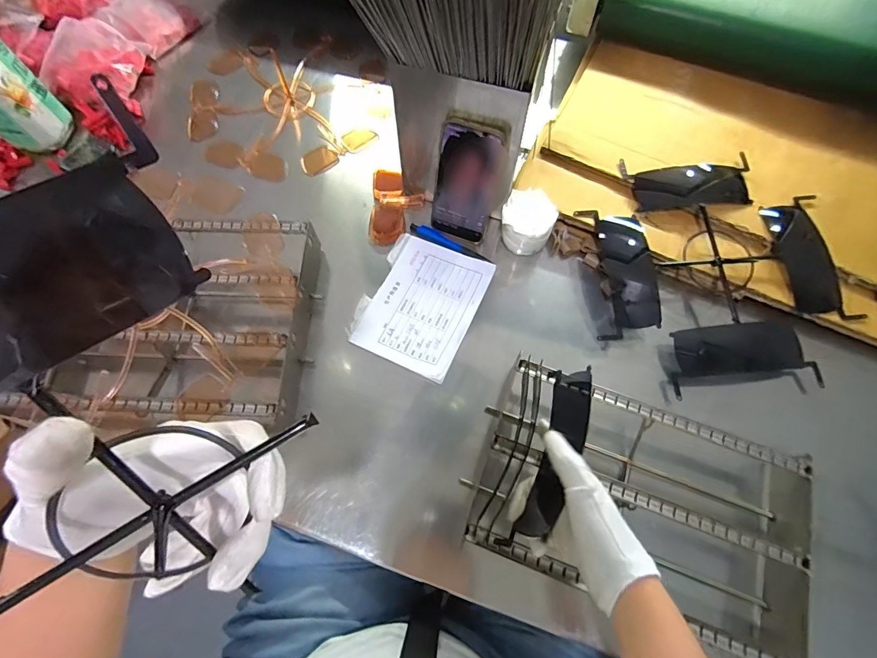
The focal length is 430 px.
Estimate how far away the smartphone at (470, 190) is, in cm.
53.5
